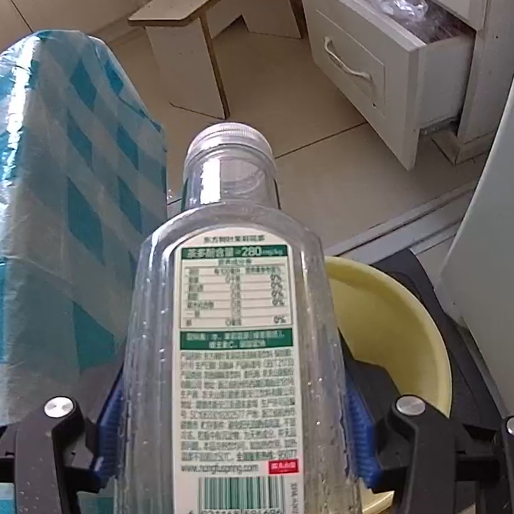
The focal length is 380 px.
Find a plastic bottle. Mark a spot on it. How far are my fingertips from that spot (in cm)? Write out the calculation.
Where the fingertips would meet: pixel (238, 345), depth ≈ 12.9 cm
Plastic bottle: pixel (233, 475), depth ≈ 6.7 cm
Forward = object depth - fingertip depth = 6.7 - 12.9 = -6.2 cm
Right of the fingertips ≈ -0.1 cm
Down from the fingertips ≈ 1.1 cm
Straight-line distance = sqrt(forward^2 + right^2 + down^2) = sqrt((-6.2)^2 + (-0.1)^2 + 1.1^2) = 6.3 cm
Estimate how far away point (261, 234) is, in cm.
10.4
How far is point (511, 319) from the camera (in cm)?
28.9
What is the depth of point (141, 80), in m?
0.98
